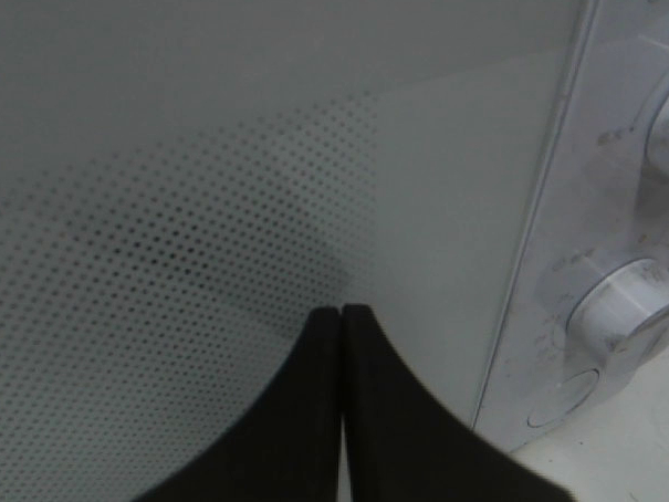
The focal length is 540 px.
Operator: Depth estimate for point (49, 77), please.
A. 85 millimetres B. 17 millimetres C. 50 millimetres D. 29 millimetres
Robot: A.
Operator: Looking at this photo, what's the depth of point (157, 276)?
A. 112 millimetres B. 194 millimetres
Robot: A.
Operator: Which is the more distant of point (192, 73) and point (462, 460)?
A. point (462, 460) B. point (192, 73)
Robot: B.
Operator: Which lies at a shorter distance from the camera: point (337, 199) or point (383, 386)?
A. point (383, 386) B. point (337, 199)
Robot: A.
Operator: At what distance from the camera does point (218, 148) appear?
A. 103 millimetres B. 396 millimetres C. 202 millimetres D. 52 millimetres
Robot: A.
